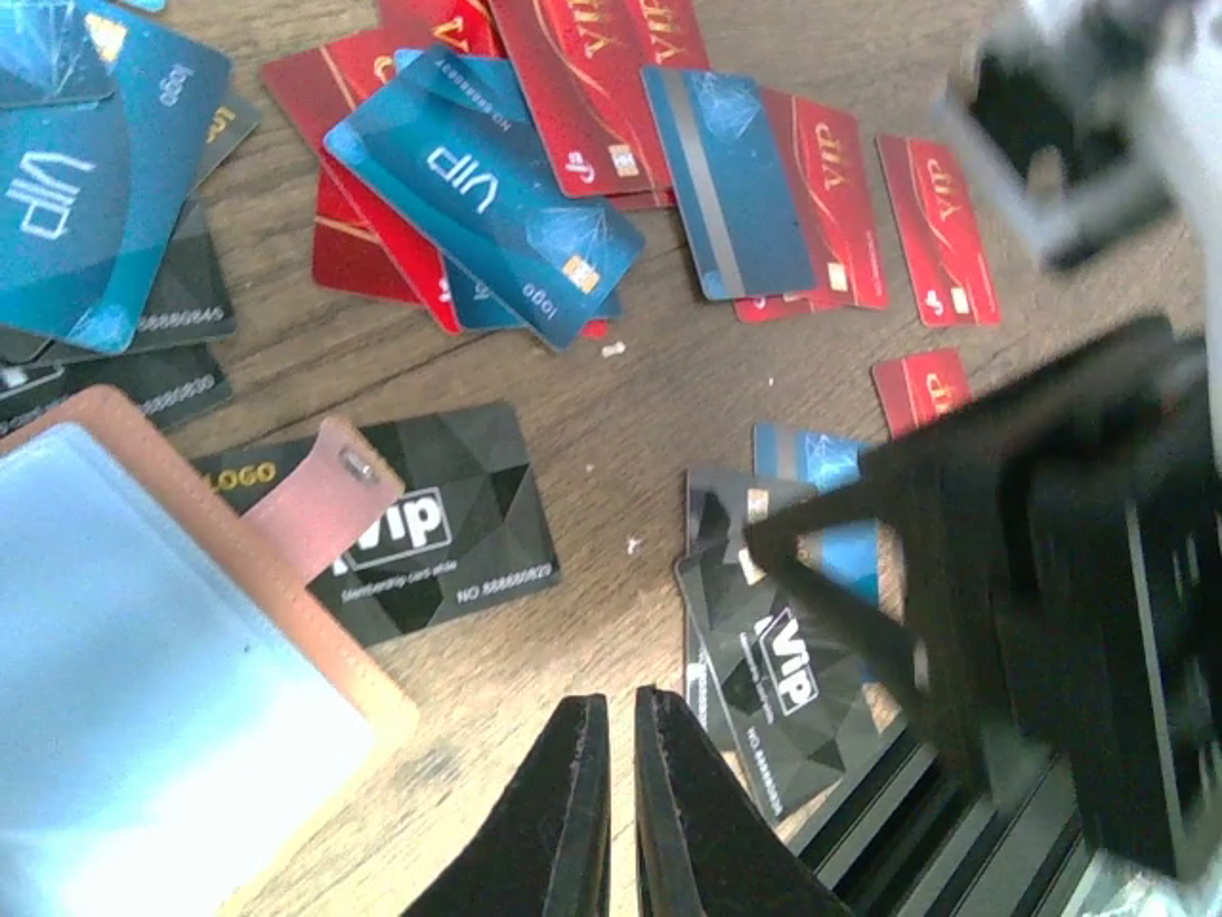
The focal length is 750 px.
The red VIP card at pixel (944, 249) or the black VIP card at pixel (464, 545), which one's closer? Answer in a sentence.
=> Of the black VIP card at pixel (464, 545) and the red VIP card at pixel (944, 249), the camera is closer to the black VIP card.
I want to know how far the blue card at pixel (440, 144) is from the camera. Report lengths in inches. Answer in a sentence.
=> The camera depth at the blue card at pixel (440, 144) is 8.4 in.
